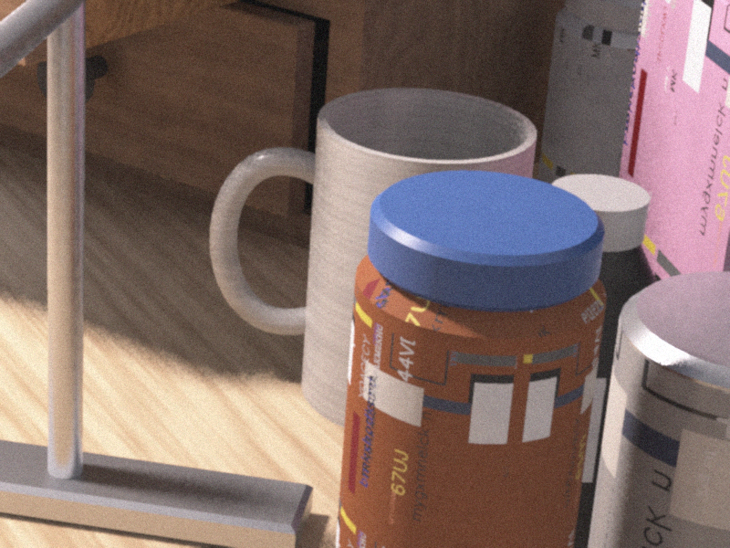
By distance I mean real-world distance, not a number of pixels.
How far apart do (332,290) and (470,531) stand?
0.202 m

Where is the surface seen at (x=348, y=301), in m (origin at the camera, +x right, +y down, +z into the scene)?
(-0.006, 0.010, 0.655)

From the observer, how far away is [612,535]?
20.91 inches

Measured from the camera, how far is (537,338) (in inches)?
17.73

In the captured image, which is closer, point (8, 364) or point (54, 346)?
point (54, 346)

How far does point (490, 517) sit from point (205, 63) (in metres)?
0.379

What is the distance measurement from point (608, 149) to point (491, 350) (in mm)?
405

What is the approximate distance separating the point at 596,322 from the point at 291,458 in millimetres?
211

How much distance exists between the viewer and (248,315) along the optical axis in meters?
0.688

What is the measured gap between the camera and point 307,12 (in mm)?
778

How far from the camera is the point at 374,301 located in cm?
46.1

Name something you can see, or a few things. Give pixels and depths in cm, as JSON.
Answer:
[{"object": "jar", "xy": [471, 364], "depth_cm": 45.1}]

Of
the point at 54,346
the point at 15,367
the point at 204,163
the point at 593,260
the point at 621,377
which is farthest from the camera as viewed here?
the point at 204,163

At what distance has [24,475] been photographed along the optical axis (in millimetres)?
606

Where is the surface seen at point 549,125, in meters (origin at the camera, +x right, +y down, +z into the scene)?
(0.085, -0.069, 0.864)

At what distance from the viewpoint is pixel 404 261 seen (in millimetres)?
452

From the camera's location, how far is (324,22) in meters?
1.058

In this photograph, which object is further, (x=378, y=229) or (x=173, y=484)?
(x=173, y=484)
